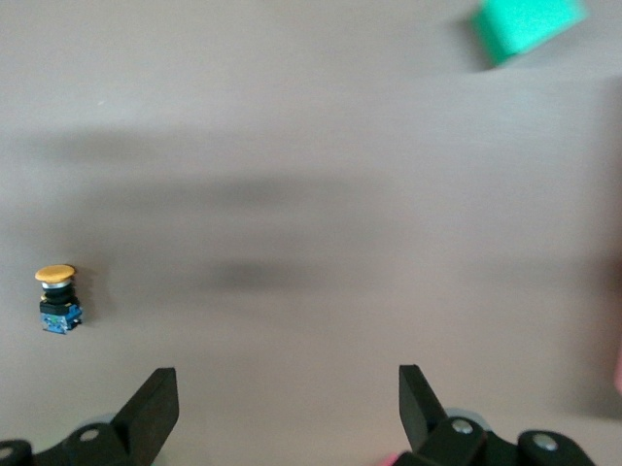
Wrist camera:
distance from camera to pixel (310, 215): 39 cm
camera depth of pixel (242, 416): 46 cm
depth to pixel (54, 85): 41 cm
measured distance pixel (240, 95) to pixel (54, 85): 21 cm
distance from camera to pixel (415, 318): 39 cm
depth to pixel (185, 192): 41 cm
